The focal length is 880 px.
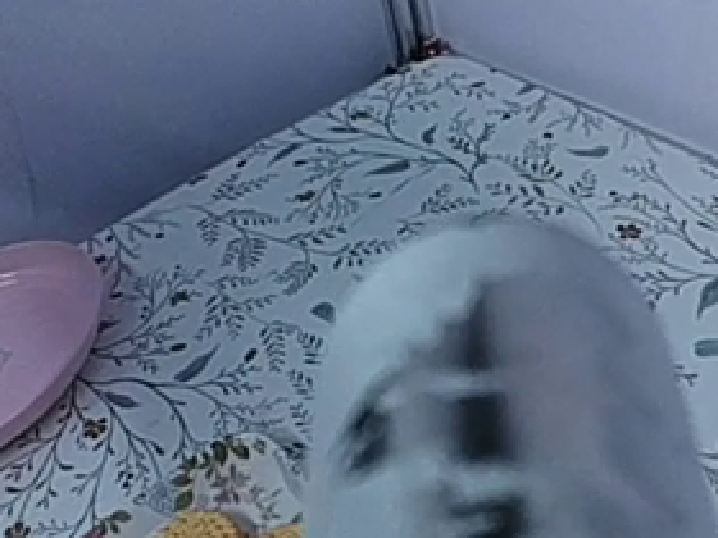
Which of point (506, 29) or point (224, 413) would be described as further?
point (506, 29)

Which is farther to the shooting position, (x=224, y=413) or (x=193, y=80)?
(x=193, y=80)

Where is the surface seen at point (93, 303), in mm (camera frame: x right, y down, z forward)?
(-161, 19, 516)

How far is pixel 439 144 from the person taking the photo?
603 mm

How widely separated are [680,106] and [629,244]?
0.439 feet

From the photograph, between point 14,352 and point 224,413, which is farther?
point 14,352

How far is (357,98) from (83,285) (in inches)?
10.63

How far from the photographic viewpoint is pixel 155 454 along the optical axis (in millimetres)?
438

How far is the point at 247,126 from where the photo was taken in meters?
0.744

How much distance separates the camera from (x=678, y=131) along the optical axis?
56.3 centimetres

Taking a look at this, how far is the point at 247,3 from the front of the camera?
27.38 inches

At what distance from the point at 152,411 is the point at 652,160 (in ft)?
1.108

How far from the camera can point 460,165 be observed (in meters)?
0.576

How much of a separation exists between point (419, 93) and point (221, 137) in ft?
0.579

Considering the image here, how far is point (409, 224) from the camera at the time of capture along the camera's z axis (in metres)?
0.538

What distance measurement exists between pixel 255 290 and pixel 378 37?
0.345 meters

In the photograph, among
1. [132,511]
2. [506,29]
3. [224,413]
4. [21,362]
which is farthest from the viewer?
[506,29]

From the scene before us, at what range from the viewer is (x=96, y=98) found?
0.661 metres

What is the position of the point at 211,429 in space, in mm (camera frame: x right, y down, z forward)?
(-77, 81, 442)

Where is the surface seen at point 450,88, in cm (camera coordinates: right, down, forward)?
(6.8, -14.0, 66.8)

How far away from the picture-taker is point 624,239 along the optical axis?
1.562ft

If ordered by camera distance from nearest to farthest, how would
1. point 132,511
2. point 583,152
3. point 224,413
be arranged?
point 132,511 → point 224,413 → point 583,152

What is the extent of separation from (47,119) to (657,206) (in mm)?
452
